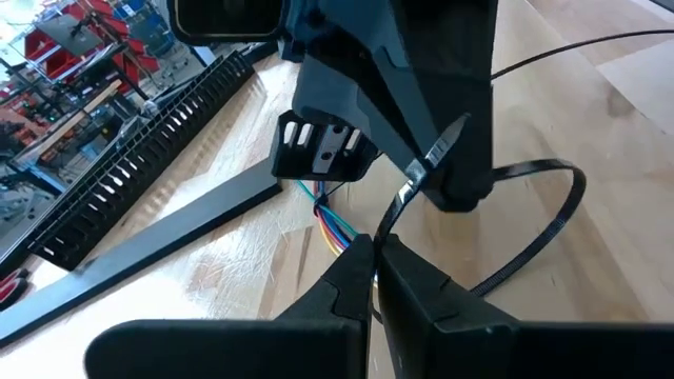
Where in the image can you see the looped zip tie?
(548, 205)

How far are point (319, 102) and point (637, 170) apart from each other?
147mm

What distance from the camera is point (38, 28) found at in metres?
3.229

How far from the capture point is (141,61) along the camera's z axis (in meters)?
3.946

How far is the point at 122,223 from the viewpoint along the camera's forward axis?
1.309ft

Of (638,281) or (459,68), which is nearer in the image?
(459,68)

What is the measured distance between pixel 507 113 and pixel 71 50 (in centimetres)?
448.0

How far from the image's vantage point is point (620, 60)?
0.205m

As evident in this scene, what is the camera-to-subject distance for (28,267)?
44.2 centimetres

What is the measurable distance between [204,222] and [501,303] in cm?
23.6

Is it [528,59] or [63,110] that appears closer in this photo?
[528,59]

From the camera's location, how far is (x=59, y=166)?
10.425 feet

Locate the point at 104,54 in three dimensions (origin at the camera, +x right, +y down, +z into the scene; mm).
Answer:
(-2480, -1465, 3569)

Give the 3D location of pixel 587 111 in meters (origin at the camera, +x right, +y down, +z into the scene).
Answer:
(0.140, -0.046, 0.191)

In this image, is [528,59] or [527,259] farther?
[528,59]

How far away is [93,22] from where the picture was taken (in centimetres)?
354.9

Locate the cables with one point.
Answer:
(332, 221)

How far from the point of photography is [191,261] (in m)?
0.274

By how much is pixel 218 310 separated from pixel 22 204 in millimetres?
4356
